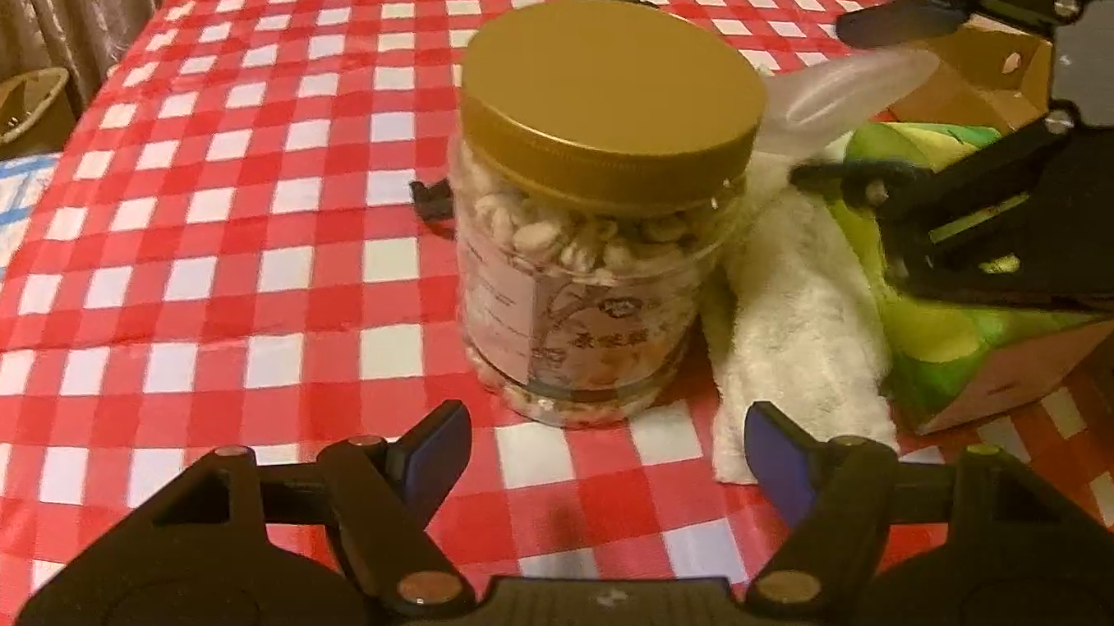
Estimate the real-world distance between the jar seen at (609, 122) and the white towel seen at (792, 330).
A. 7.4 in
B. 4.5 in
C. 1.6 in
D. 2.7 in
-> B
For my depth test, please say which of the jar seen at (609, 122) and the white towel seen at (792, 330) is the farther object.
A. the jar
B. the white towel
-> B
The jar seen at (609, 122) width?
A. 2.5 in
B. 1.7 in
C. 3.5 in
D. 4.9 in
-> C
